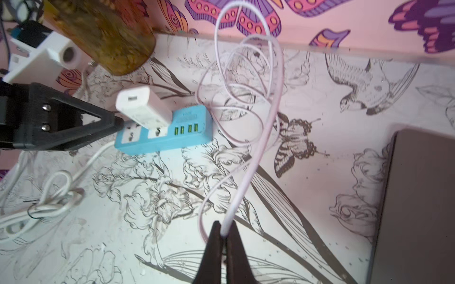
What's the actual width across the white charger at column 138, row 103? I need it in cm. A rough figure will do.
5cm

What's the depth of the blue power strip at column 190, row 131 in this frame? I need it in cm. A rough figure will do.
23cm

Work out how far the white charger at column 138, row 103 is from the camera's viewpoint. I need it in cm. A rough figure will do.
20cm

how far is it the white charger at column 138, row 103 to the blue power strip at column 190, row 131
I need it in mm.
74mm

